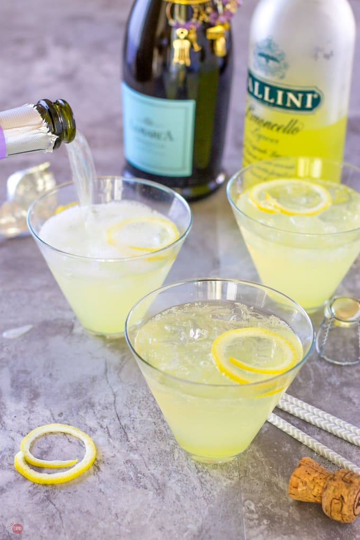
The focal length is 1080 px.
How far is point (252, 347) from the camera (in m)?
0.629
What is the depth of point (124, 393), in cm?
68.9
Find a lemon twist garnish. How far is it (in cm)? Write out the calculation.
Position in the image: (252, 354)
Opposite edges: (212, 353), (296, 355)
Size in the image = sqrt((296 - 212)**2 + (355 - 353)**2) = 84 px
True size ~ 4.9 cm
Depth = focal length * true size / size in the image = 1080 * 4.9 / 84 = 63.0 cm
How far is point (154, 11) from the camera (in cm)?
80.9
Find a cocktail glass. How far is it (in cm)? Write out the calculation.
Position in the image: (206, 401)
Opposite edges: (211, 461), (216, 278)
Size in the image = sqrt((216 - 211)**2 + (461 - 278)**2) = 183 px
True size ~ 10.6 cm
Depth = focal length * true size / size in the image = 1080 * 10.6 / 183 = 62.6 cm
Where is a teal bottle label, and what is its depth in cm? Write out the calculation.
Position in the image: (158, 133)
Opposite edges: (123, 82), (183, 176)
Size in the image = sqrt((183 - 123)**2 + (176 - 82)**2) = 112 px
True size ~ 8.5 cm
Depth = focal length * true size / size in the image = 1080 * 8.5 / 112 = 82.0 cm
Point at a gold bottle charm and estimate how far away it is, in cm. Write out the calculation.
Position in the image: (181, 47)
Opposite edges: (181, 28), (182, 64)
Size in the image = sqrt((182 - 181)**2 + (64 - 28)**2) = 36 px
True size ~ 2.8 cm
Depth = focal length * true size / size in the image = 1080 * 2.8 / 36 = 84.0 cm
